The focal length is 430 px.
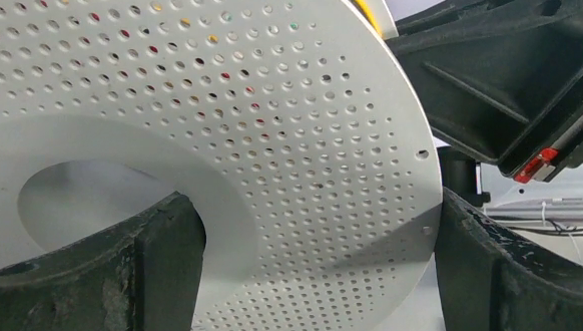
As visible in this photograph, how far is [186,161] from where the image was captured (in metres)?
0.115

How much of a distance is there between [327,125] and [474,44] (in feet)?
0.273

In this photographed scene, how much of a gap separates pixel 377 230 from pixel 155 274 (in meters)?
0.060

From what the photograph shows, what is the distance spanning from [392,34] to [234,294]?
0.352ft

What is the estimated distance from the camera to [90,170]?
0.410 ft

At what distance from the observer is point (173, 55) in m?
0.097

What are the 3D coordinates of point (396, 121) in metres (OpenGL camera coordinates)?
(0.026, 0.011, -0.105)

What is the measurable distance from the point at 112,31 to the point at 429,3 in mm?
704

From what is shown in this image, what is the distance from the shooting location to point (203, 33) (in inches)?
3.69

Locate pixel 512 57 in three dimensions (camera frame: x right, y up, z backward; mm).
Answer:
(84, 41, -154)

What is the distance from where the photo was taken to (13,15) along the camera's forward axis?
0.315 ft

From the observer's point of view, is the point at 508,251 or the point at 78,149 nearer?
the point at 508,251

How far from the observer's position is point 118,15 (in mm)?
94

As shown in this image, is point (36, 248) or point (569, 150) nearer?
point (36, 248)

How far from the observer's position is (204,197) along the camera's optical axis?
5.24 inches

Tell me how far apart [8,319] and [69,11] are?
0.205 feet

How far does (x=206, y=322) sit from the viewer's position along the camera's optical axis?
158mm

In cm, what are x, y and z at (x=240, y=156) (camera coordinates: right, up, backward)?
(-1.2, 0.2, -11.3)

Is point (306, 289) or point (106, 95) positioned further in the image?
point (306, 289)

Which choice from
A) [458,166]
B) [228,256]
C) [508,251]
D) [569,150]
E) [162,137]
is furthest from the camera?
[458,166]

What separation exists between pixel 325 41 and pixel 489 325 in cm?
6.9

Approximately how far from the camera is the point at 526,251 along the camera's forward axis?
8.5cm

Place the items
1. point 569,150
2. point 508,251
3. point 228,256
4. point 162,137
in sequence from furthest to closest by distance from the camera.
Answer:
point 569,150 → point 228,256 → point 162,137 → point 508,251
